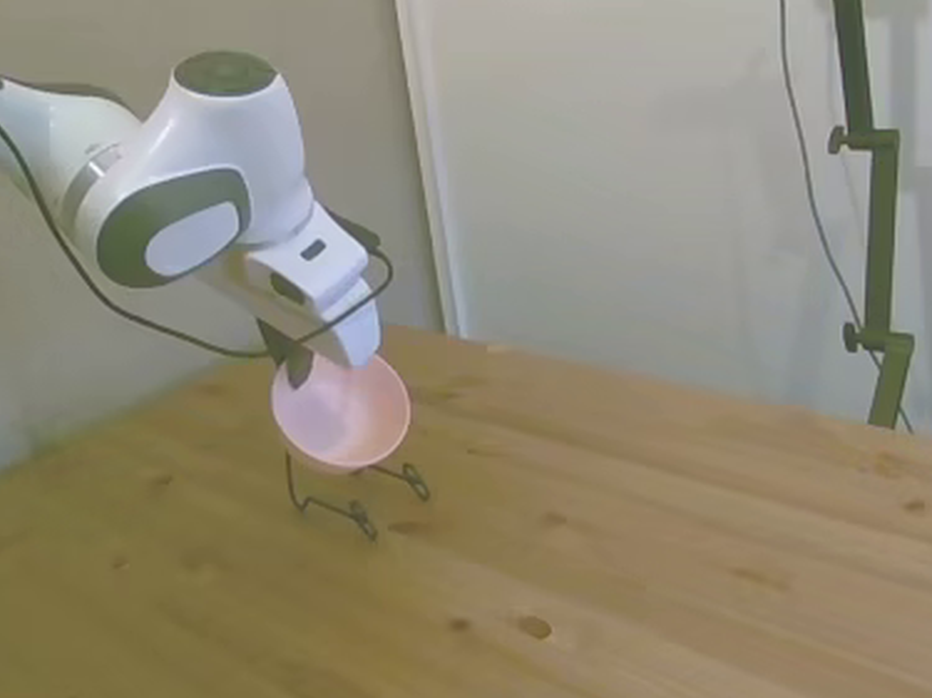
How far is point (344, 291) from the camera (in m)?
0.761
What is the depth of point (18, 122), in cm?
67.2
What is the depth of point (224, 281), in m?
0.839
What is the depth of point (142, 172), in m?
0.640
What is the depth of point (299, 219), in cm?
74.4
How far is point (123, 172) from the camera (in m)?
0.640
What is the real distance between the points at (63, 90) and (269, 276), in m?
0.200
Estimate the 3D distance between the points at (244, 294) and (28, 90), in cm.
24.4
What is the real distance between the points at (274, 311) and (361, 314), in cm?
8.9
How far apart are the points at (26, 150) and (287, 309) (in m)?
0.231
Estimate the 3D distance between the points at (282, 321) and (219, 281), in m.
0.074
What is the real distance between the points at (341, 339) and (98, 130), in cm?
23.6
